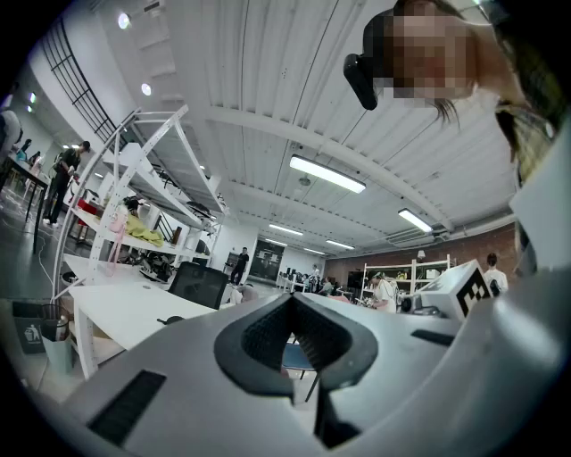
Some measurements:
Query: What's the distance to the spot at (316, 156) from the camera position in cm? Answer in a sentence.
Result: The z-distance from the camera to the spot at (316, 156) is 198 centimetres.
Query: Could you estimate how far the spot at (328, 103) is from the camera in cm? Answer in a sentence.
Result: The z-distance from the camera to the spot at (328, 103) is 119 centimetres.
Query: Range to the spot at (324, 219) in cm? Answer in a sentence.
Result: As far as I can tell, the spot at (324, 219) is 364 centimetres from the camera.
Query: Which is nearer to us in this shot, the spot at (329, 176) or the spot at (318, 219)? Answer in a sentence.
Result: Between the spot at (329, 176) and the spot at (318, 219), the lens is nearest to the spot at (329, 176).
